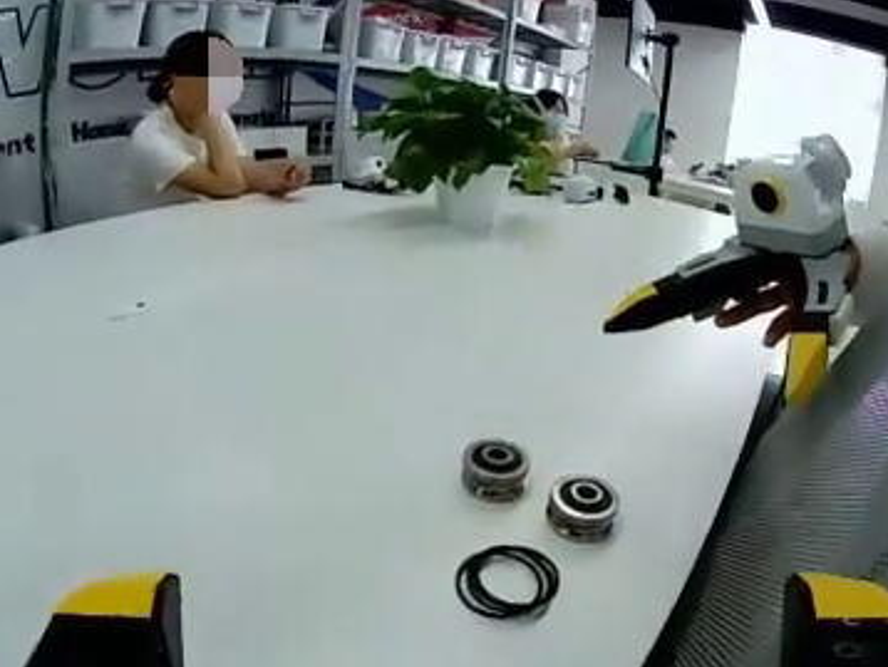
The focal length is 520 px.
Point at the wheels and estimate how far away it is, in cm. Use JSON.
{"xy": [497, 469], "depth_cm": 31.3}
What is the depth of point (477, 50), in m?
3.220
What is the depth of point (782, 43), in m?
4.326
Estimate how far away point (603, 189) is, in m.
1.713
